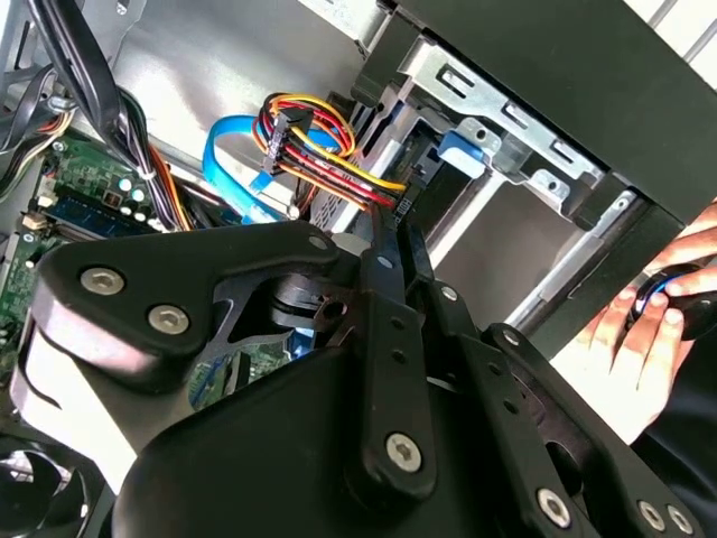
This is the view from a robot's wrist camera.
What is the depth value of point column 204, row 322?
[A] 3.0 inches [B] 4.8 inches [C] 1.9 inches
[A]
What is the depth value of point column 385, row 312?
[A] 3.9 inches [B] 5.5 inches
[A]
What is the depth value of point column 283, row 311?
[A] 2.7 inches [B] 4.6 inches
[B]
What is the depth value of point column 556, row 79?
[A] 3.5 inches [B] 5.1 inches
[B]
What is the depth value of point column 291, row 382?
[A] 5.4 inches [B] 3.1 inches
[B]
